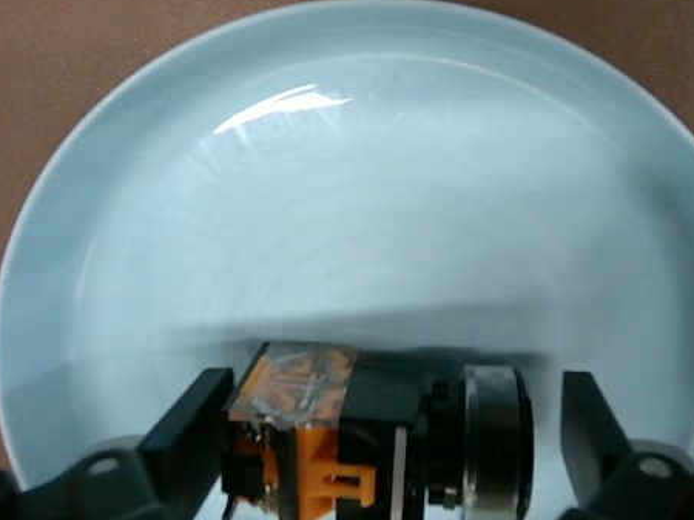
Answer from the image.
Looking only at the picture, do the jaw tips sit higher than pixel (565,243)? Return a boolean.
False.

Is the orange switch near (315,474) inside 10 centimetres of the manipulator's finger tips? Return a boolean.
True

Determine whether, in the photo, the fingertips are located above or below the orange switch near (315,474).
Above.

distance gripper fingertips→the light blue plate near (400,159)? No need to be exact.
About 3 inches.

